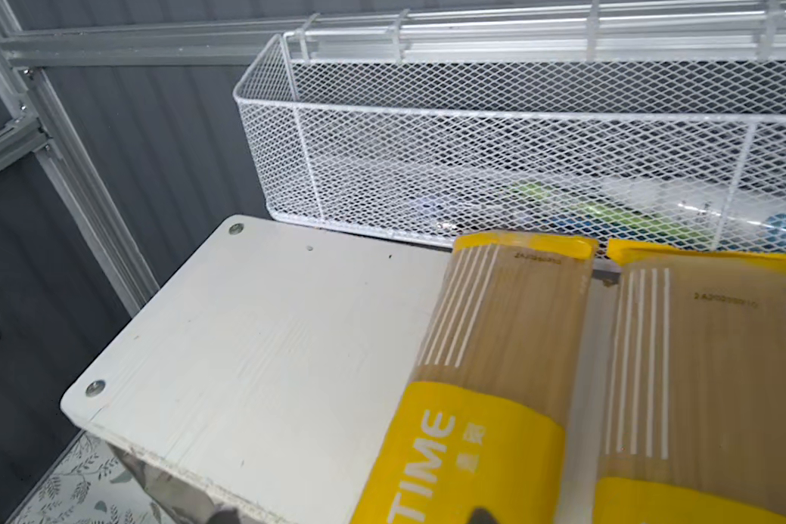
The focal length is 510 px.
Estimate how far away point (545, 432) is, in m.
0.234
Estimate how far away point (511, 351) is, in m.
0.264
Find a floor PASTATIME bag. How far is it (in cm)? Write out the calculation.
Position in the image: (476, 432)
Opposite edges: (380, 452), (552, 520)
Size in pixels = √((552 − 380)² + (520 − 452)²) = 185 px
Actual size ≈ 7.7 cm
Distance from the camera = focal length × actual size / size in pixels = 510 × 7.7 / 185 = 21.2 cm
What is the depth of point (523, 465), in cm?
22.3
